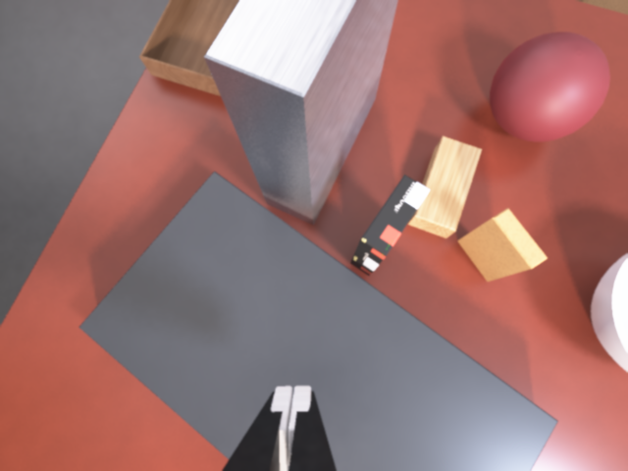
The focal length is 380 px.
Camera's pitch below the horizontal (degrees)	76°
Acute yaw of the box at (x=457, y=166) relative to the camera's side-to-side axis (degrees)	68°
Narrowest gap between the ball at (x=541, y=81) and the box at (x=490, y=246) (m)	0.066 meters
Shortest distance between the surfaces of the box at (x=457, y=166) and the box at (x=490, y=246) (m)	0.008 meters
